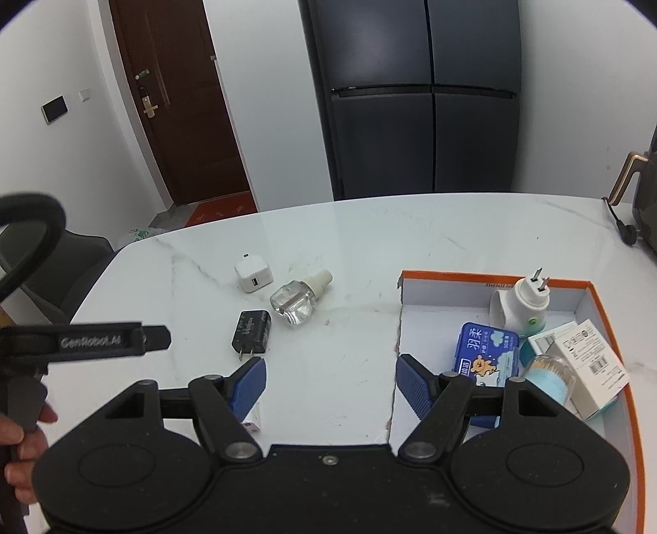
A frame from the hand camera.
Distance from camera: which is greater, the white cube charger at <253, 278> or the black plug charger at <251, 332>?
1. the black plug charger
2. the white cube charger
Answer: 2.
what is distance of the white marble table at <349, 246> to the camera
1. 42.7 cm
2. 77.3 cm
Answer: 1.
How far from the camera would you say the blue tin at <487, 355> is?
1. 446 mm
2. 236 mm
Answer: 2.
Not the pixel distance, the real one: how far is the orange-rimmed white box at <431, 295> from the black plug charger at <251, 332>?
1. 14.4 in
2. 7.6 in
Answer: 2.
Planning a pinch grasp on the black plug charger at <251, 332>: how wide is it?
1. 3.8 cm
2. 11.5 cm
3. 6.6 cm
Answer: 1.
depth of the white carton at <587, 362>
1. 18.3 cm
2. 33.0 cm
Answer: 1.
